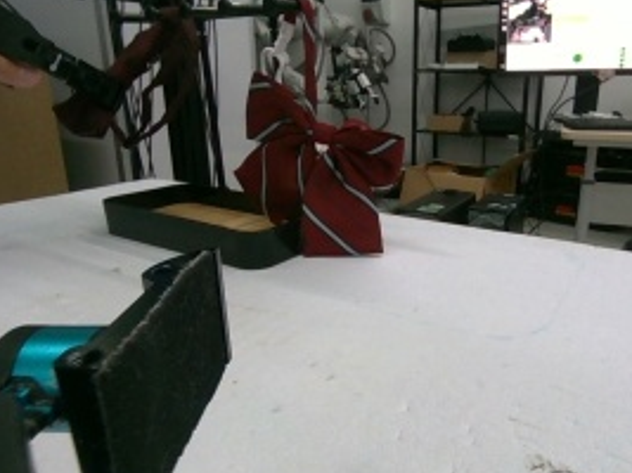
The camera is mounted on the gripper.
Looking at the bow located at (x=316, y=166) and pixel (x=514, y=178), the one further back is pixel (x=514, y=178).
